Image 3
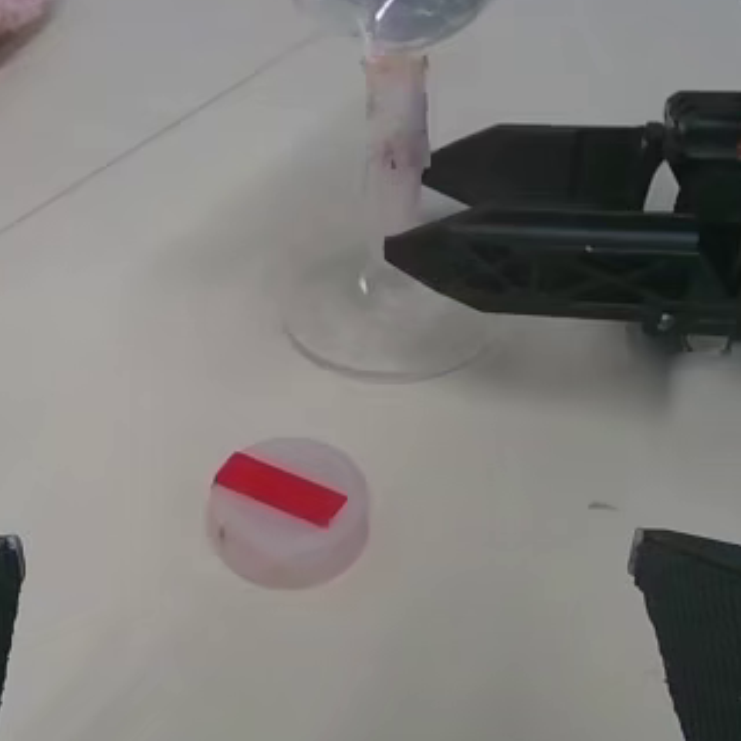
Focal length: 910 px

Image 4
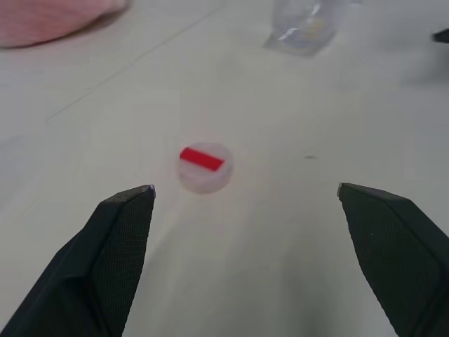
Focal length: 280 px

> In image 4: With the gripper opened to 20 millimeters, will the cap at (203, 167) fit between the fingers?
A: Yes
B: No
B
